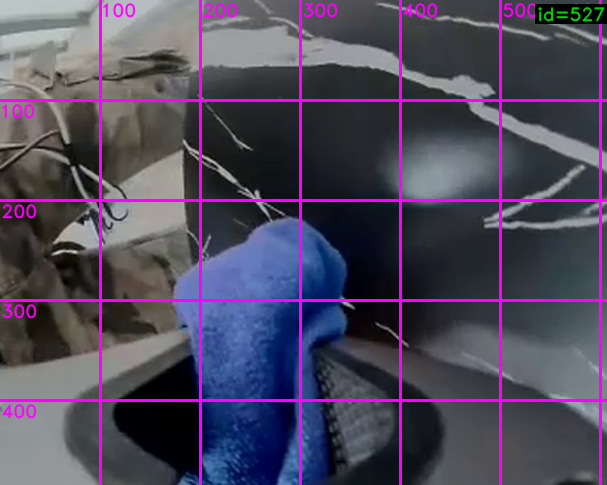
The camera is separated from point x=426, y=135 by eight centimetres.
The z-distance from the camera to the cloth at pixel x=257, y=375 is eight centimetres.
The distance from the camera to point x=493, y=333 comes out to nine centimetres.
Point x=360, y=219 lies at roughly ten centimetres from the camera.
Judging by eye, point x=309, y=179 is eleven centimetres from the camera.
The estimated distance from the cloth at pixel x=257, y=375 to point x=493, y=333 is nine centimetres.
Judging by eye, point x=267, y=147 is eleven centimetres from the camera.
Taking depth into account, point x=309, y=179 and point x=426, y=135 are five centimetres apart.
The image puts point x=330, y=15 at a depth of seven centimetres.
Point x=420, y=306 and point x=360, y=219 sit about four centimetres from each other.
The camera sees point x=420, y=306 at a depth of ten centimetres.
